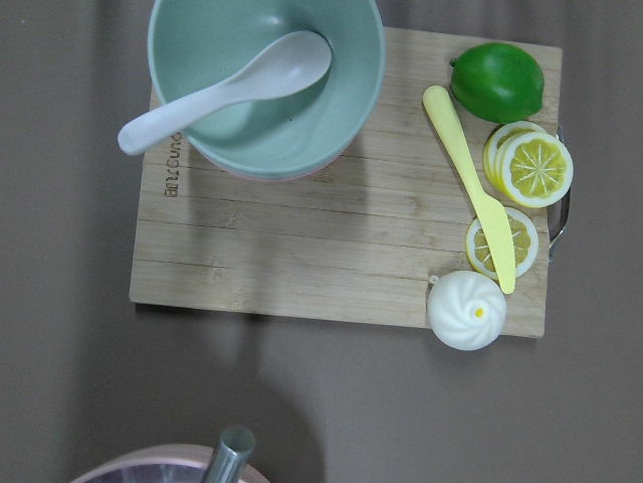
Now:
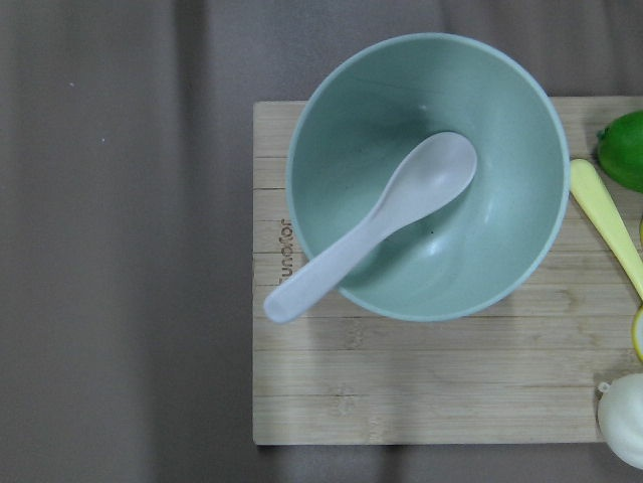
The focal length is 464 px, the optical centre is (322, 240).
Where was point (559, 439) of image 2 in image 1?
[393, 321]
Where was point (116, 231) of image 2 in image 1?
[25, 104]
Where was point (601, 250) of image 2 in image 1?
[448, 166]
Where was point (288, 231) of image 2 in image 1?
hidden
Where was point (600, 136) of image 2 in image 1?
[452, 64]
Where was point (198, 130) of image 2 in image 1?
[111, 23]
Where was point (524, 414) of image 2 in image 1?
[367, 297]
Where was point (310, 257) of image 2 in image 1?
[164, 103]
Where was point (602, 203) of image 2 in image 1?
[451, 124]
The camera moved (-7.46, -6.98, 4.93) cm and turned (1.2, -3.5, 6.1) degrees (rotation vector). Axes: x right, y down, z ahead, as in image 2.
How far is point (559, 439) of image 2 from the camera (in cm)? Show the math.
Same point in image 1: (393, 321)
Lens distortion: small
With the camera's turn undone = (393, 321) rotated by (-1.2, 3.5, -6.1) degrees = (431, 322)
Disparity in x = 431 − 559 = -128 px
Pixels from centre = 431 − 322 = 109 px
Depth = (focal length × move right − pixels from centre × move ahead) / disparity = (464 × (-7.46) − 109 × 4.93) / (-128) = (-3461.44 − 537.37) / (-128) = -3998.81 / (-128) = 31.2 cm
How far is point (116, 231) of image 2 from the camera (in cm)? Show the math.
Same point in image 1: (25, 104)
Lens distortion: small
With the camera's turn undone = (25, 104) rotated by (-1.2, 3.5, -6.1) degrees = (53, 149)
Disparity in y = 149 − 231 = -82 px
Pixels from centre = 149 − 240 = -91 px
Depth = (focal length × move down − pixels from centre × move ahead) / disparity = (464 × (-6.98) − (-91) × 4.93) / (-82) = (-3238.72 − (-448.63)) / (-82) = -2790.09 / (-82) = 34.0 cm
